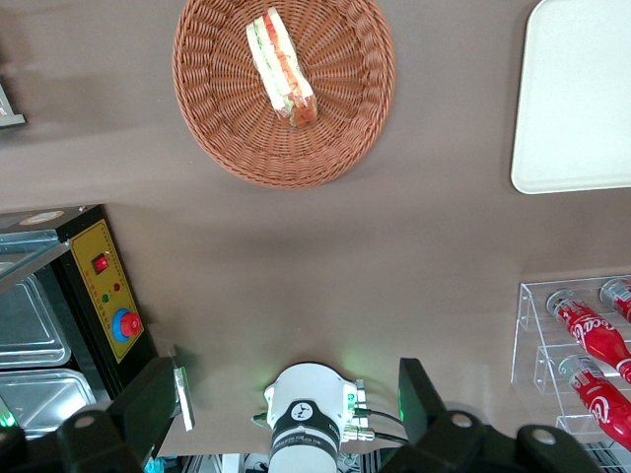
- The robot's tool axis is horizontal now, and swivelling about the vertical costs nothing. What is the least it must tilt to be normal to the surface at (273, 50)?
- 63 degrees.
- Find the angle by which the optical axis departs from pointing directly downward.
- 23 degrees.
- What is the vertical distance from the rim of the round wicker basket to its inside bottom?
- 4.6 centimetres.
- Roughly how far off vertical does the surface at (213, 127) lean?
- 35 degrees.
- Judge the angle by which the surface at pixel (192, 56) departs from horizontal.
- 58 degrees.
